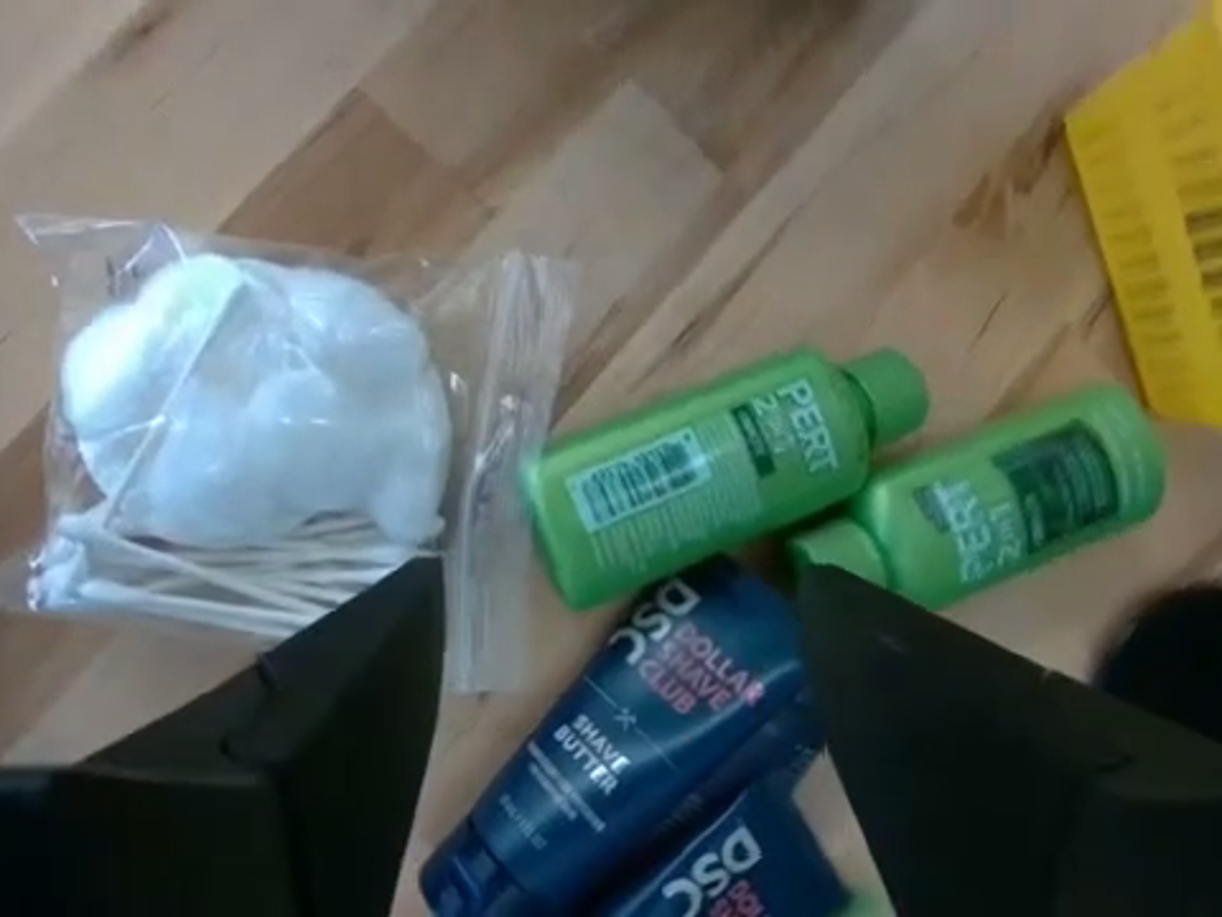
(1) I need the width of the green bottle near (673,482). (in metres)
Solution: approx. 0.035 metres
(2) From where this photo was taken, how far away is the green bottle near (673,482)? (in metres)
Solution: approx. 0.180 metres
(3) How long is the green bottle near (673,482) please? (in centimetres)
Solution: approx. 9.7 centimetres
